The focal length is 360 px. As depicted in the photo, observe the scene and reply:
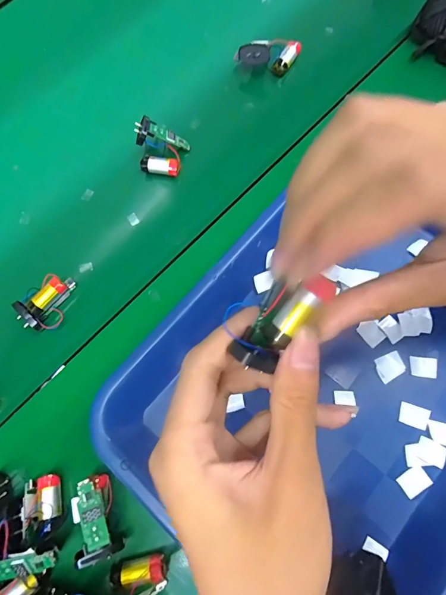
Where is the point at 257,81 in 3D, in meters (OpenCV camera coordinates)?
(0.039, -0.242, 0.400)

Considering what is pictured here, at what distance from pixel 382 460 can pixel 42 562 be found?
238mm

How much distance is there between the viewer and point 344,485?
259 mm

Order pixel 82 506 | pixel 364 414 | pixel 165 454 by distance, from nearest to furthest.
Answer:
pixel 165 454 → pixel 82 506 → pixel 364 414

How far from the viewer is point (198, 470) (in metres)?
0.137

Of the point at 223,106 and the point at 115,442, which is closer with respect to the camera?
the point at 115,442

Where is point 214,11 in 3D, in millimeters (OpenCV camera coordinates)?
(-11, -362, 452)

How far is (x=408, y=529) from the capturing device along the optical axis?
0.253 metres

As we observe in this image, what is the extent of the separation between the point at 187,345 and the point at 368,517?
0.188 meters

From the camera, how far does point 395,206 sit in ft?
0.330

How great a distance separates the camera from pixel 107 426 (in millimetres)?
255

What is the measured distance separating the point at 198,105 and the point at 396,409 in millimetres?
356

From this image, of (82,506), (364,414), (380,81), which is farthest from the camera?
(380,81)

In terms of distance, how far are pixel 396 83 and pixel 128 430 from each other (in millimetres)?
426

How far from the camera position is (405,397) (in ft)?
0.893

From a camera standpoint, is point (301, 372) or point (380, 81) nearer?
point (301, 372)

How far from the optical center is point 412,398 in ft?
0.891

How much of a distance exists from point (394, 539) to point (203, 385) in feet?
0.667

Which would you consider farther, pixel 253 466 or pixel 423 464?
pixel 423 464

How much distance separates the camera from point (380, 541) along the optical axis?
0.246m

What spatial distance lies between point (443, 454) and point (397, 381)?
0.057 meters

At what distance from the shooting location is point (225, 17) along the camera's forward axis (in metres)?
0.446

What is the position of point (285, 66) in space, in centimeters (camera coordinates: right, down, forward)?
(6.6, -24.4, 37.8)
